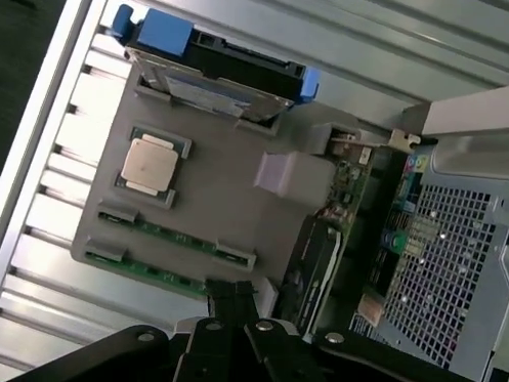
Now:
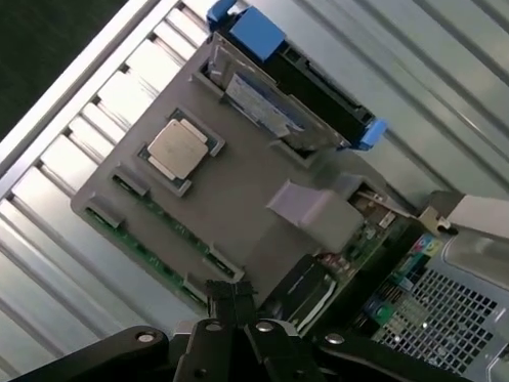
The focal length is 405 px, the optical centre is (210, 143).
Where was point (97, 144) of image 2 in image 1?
[74, 189]
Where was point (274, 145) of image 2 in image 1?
[239, 126]
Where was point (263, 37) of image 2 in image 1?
[172, 34]
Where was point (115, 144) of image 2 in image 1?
[90, 183]
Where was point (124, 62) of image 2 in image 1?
[69, 103]
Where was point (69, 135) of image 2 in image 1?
[45, 191]
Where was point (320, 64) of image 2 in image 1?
[253, 32]
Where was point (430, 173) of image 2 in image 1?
[399, 94]
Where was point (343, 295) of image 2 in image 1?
[355, 239]
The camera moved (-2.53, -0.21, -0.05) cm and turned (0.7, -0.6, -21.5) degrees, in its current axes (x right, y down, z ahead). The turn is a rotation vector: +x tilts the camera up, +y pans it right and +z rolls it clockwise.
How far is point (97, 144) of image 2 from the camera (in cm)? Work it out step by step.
Same point in image 1: (74, 189)
Lens distortion: small
Corrected for the turn = (74, 189) rotated by (-0.7, 0.6, 21.5) degrees = (70, 142)
Parallax in x = 70 − 97 = -27 px
Pixels from centre = 70 − 210 = -140 px
Depth = (focal length × move right − pixels from centre × move ahead) / parallax = (405 × (-2.53) − (-140) × (-0.05)) / (-27) = (-1024.65 − 7) / (-27) = -1031.65 / (-27) = 38.2 cm
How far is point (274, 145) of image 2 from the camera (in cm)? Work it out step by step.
Same point in image 1: (239, 126)
Lens distortion: small
Corrected for the turn = (239, 126) rotated by (-0.7, 0.6, 21.5) degrees = (246, 143)
Parallax in x = 246 − 274 = -28 px
Pixels from centre = 246 − 210 = 36 px
Depth = (focal length × move right − pixels from centre × move ahead) / parallax = (405 × (-2.53) − 36 × (-0.05)) / (-28) = (-1024.65 − (-1.8)) / (-28) = -1022.85 / (-28) = 36.5 cm
